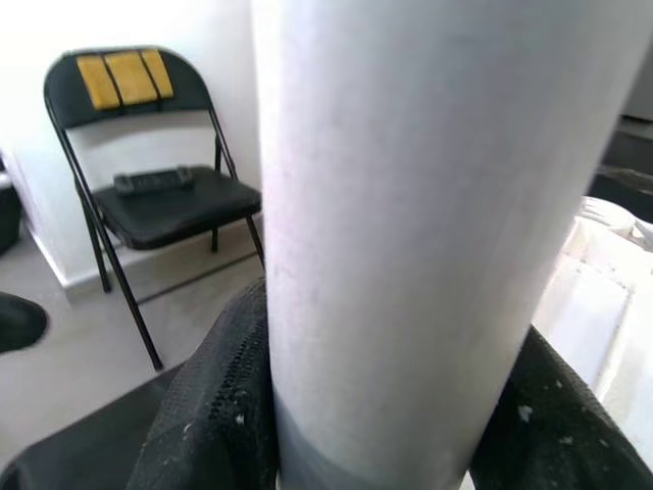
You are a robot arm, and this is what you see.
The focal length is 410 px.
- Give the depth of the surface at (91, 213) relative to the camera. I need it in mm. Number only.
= 1005
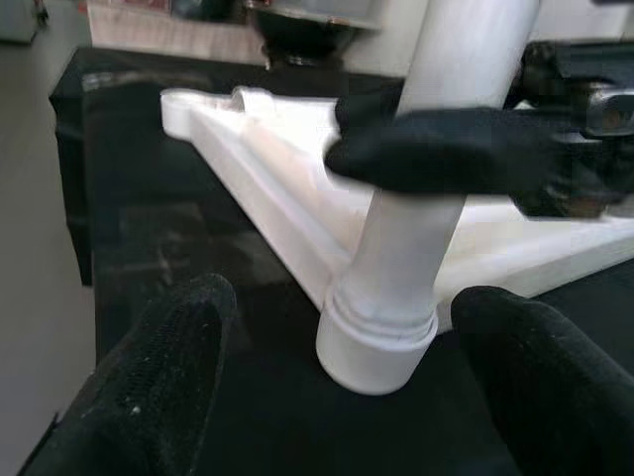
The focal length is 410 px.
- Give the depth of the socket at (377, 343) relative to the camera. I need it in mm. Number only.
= 167
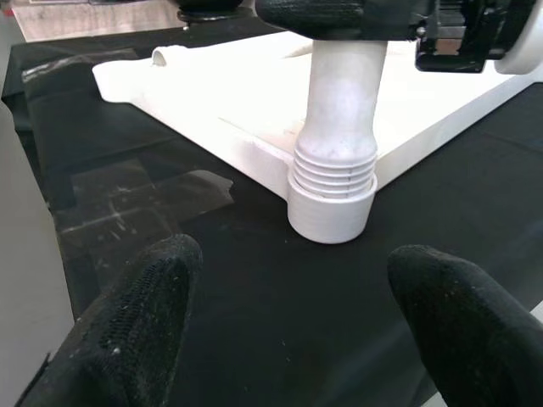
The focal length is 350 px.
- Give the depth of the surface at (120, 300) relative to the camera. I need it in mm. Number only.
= 67
